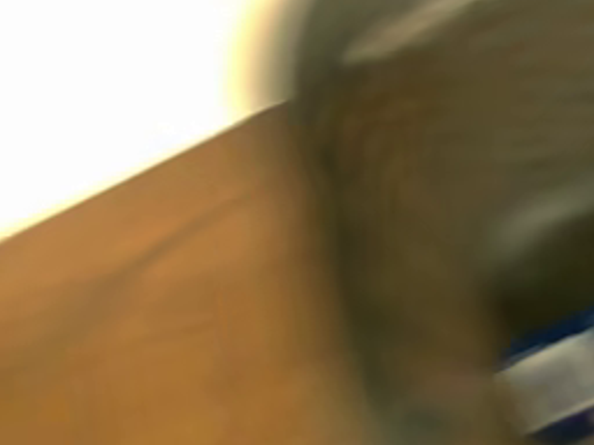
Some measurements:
the spot at x=525, y=28 range from camera ... 557 mm
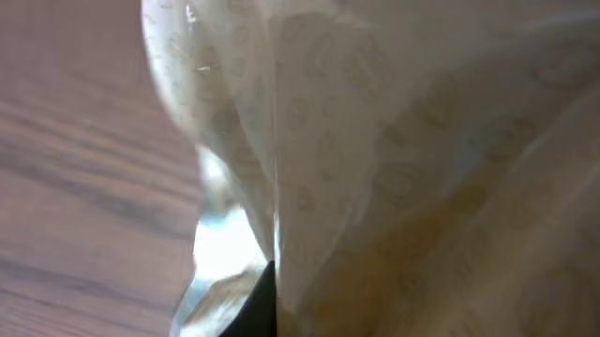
the spot at x=2, y=214 range from camera ... 126 mm
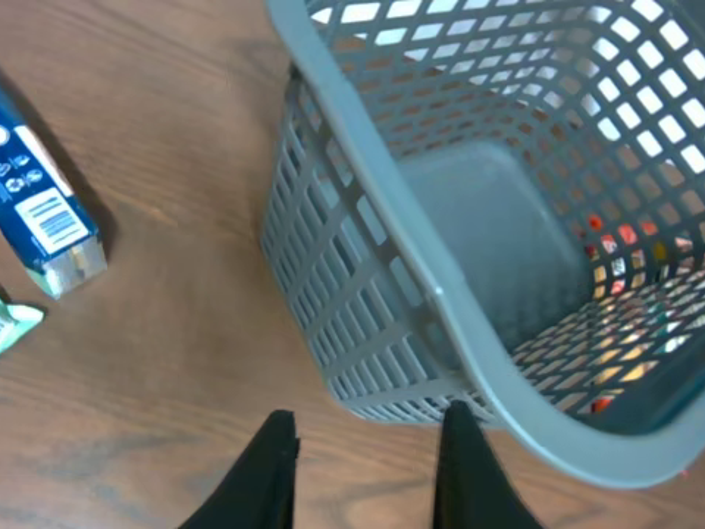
the spot at x=429, y=252 range from camera ... 184 mm
